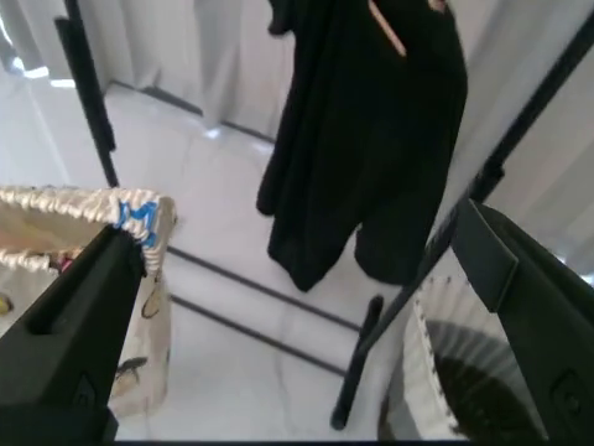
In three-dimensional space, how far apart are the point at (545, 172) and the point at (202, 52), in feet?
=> The distance from the point at (545, 172) to the point at (202, 52) is 3.9 feet.
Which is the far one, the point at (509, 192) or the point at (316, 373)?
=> Between the point at (509, 192) and the point at (316, 373), the one lying at greater depth is the point at (509, 192).
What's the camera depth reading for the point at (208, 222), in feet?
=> Looking through the camera, the point at (208, 222) is about 4.4 feet away.
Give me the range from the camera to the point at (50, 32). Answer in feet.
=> The distance from the camera to the point at (50, 32) is 4.9 feet.
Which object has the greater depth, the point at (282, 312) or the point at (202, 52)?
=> Between the point at (282, 312) and the point at (202, 52), the one lying at greater depth is the point at (202, 52).
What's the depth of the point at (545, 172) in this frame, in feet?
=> The range from the camera to the point at (545, 172) is 4.0 feet.
